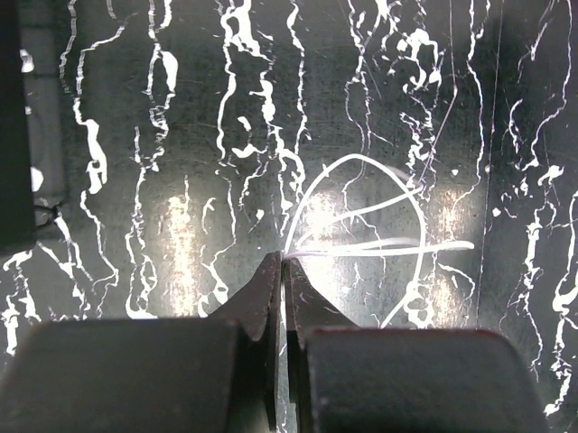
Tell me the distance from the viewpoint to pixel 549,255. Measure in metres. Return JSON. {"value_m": 0.289}
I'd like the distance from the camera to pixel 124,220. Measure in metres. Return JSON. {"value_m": 0.261}
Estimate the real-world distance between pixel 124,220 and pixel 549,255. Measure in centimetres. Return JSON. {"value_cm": 34.2}
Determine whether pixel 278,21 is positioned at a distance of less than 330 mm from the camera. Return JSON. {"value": true}
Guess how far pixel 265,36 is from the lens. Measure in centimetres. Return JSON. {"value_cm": 25.0}
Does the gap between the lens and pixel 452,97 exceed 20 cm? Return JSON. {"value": true}
